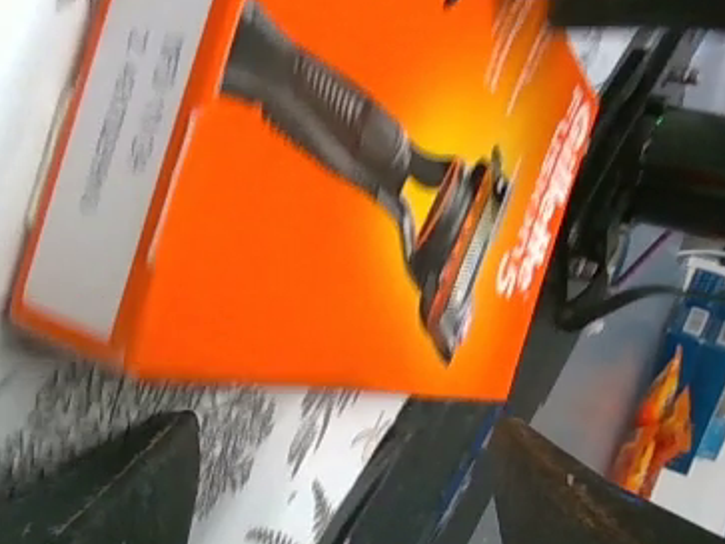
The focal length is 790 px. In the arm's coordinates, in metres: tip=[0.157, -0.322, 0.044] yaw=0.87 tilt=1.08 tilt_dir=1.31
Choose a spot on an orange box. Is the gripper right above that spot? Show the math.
Orange box: at (326, 131)
Spot straight below the gripper: (225, 391)
Gap right in the image ≈ -0.001 m
Gap up in the image ≈ 0.057 m
Image right, in the arm's axes = (cos(yaw), sin(yaw)) = (cos(0.87), sin(0.87)) = (0.645, 0.764)
Image up, in the arm's axes = (-sin(yaw), cos(yaw)) = (-0.764, 0.645)
Move = gap right · image right + gap up · image up = -0.001 · (0.645, 0.764) + 0.057 · (-0.764, 0.645) = (-0.044, 0.036) m
New position = tip + move = (0.157, -0.322) + (-0.044, 0.036) = (0.113, -0.286) m
Length of the move = √((-0.044)² + 0.036²) = 0.057 m
Lined up (within 0.02 m)? 0.057 ≥ 0.02, so no
